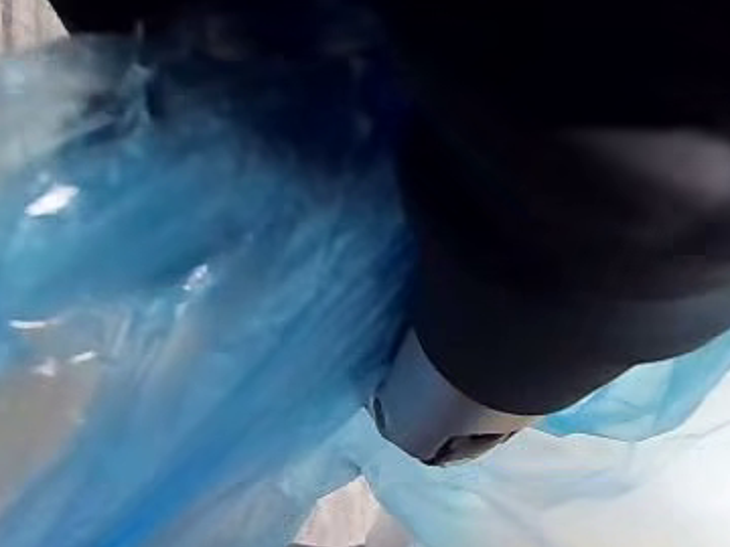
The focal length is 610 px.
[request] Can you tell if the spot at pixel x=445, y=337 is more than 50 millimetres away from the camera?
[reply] yes
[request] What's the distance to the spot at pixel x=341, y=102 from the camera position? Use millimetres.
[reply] 92
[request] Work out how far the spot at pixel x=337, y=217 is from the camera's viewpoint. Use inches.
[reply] 3.9
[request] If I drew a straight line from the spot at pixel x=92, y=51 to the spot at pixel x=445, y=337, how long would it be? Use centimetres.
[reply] 6.7
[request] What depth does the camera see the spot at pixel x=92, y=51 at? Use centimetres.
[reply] 9.9
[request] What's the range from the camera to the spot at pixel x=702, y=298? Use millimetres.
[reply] 66
